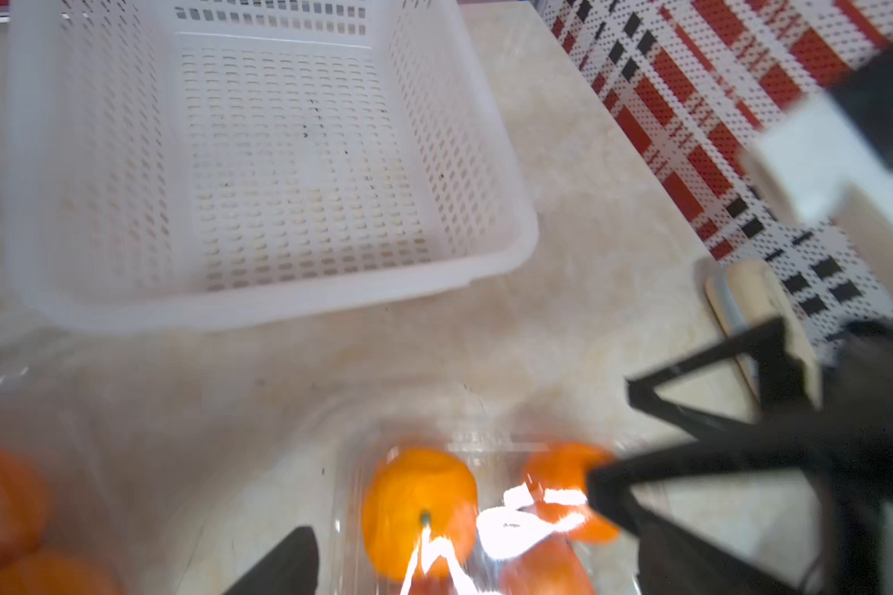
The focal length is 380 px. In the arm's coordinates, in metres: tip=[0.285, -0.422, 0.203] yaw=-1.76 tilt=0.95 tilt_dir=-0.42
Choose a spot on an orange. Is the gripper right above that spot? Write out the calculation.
Orange: pixel (420, 500)
Where the gripper would land: (402, 536)
Error right in the image: about 0.009 m
Error up in the image: about 0.017 m
Image right, in the arm's axes = (cos(yaw), sin(yaw)) = (cos(-1.76), sin(-1.76)) = (-0.188, -0.982)
Image up, in the arm's axes = (-sin(yaw), cos(yaw)) = (0.982, -0.188)
Move = error right * image right + error up * image up = 0.009 * (-0.188, -0.982) + 0.017 * (0.982, -0.188) = (0.015, -0.012) m
Target = tip + move = (0.285, -0.422) + (0.015, -0.012) = (0.300, -0.434) m
Length of the move = sqrt(0.015^2 + (-0.012)^2) = 0.019 m
Lined up (within 0.02 m)? 0.019 < 0.02, so yes
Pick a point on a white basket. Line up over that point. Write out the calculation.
White basket: pixel (262, 158)
Where the gripper would land: (402, 536)
Error right in the image: about -0.134 m
Error up in the image: about 0.270 m
Image right, in the arm's axes = (cos(yaw), sin(yaw)) = (cos(-1.76), sin(-1.76)) = (-0.188, -0.982)
Image up, in the arm's axes = (-sin(yaw), cos(yaw)) = (0.982, -0.188)
Move = error right * image right + error up * image up = -0.134 * (-0.188, -0.982) + 0.270 * (0.982, -0.188) = (0.290, 0.081) m
Target = tip + move = (0.285, -0.422) + (0.290, 0.081) = (0.575, -0.341) m
Length of the move = sqrt(0.290^2 + 0.081^2) = 0.301 m
Lined up before moving (within 0.02 m)? 0.301 >= 0.02, so no
